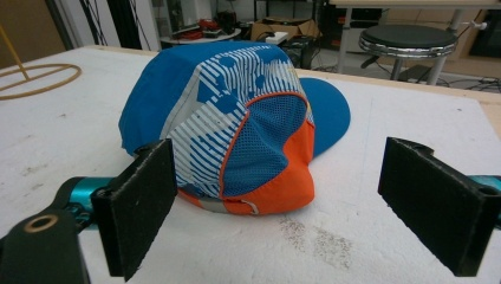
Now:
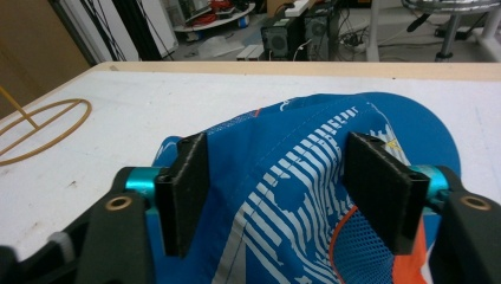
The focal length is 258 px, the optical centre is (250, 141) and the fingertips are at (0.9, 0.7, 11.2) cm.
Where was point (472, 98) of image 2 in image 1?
[371, 93]
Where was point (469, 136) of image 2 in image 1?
[362, 111]
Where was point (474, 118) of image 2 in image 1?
[368, 103]
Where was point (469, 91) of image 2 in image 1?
[372, 90]
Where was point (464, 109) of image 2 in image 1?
[365, 98]
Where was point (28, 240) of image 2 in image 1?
[23, 144]
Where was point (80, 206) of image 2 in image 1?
[70, 128]
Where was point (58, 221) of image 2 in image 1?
[49, 135]
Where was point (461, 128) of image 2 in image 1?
[359, 106]
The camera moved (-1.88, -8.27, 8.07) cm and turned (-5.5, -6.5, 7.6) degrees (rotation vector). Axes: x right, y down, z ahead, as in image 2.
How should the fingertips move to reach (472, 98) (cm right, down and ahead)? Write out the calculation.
Match in image 1: (371, 93)
Lens distortion: small
With the camera's turn undone = (371, 93) rotated by (5.5, 6.5, -7.6) degrees = (403, 44)
Parallax in x = 403 − 472 = -69 px
Pixels from centre = 403 − 250 = 153 px
Depth = (focal length × move right − pixels from centre × move ahead) / parallax = (258 × (-1.88) − 153 × 8.07) / (-69) = (-485.04 − 1234.71) / (-69) = -1719.75 / (-69) = 24.9 cm
Right of the camera ≈ 21.6 cm
Down from the camera ≈ -4.2 cm
Offset = (right, down, depth) − fingertips = (21.6, -4.2, 24.9) − (0.9, 0.7, 11.2) = (20.7, -4.9, 13.7) cm
Between the fingers? no
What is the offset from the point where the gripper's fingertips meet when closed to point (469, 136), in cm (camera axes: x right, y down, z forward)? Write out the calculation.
Match in image 1: (362, 111)
Lens distortion: small
With the camera's turn undone = (362, 111) rotated by (5.5, 6.5, -7.6) degrees = (394, 65)
Parallax in x = 394 − 469 = -75 px
Pixels from centre = 394 − 250 = 144 px
Depth = (focal length × move right − pixels from centre × move ahead) / parallax = (258 × (-1.88) − 144 × 8.07) / (-75) = (-485.04 − 1162.08) / (-75) = -1647.12 / (-75) = 22.0 cm
Right of the camera ≈ 18.9 cm
Down from the camera ≈ -0.4 cm
Offset = (right, down, depth) − fingertips = (18.9, -0.4, 22.0) − (0.9, 0.7, 11.2) = (18.0, -1.1, 10.8) cm
Between the fingers? no
